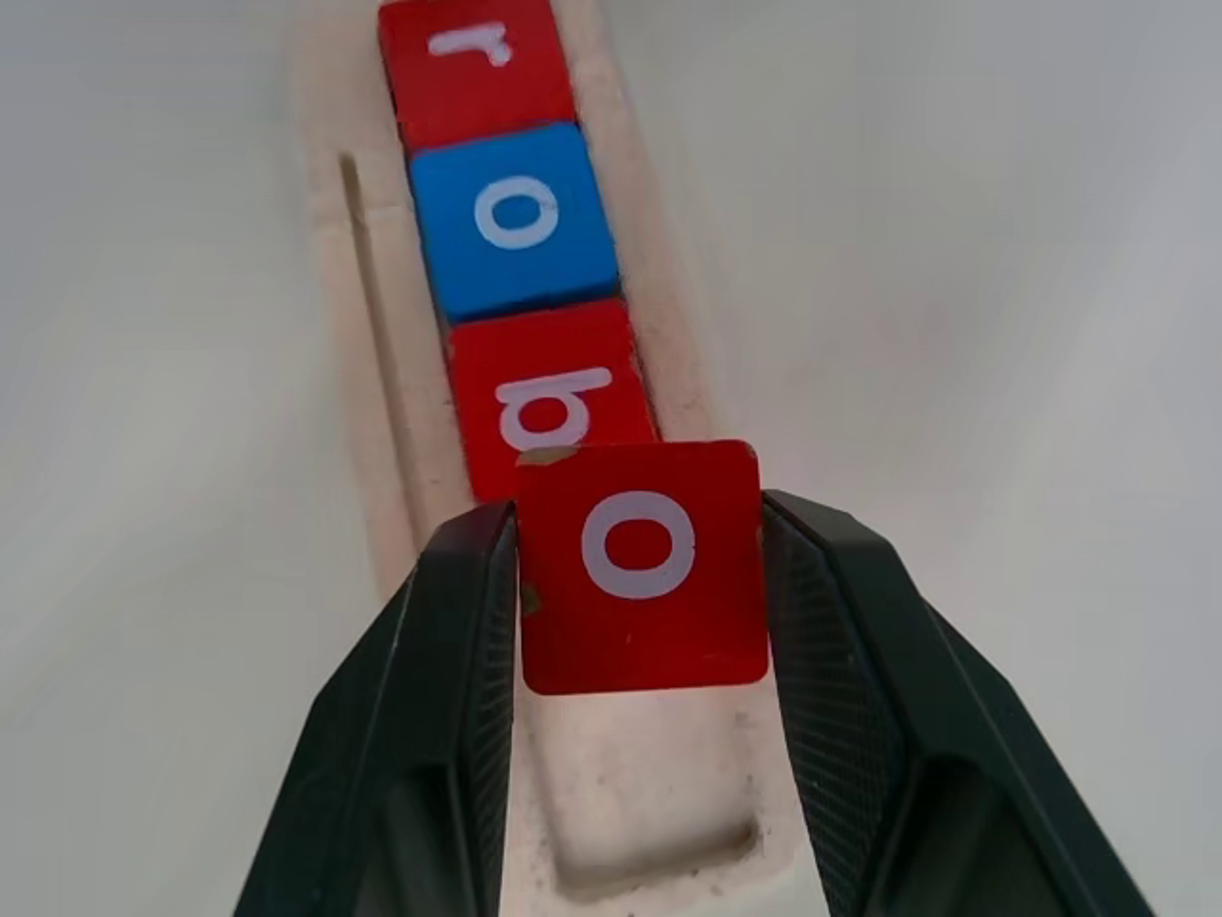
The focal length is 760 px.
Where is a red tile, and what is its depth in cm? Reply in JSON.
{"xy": [638, 535], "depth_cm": 9.5}
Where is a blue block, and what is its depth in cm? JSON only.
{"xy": [516, 234], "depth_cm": 12.2}
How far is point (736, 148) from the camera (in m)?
0.149
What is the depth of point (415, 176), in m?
0.124
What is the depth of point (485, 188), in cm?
12.3
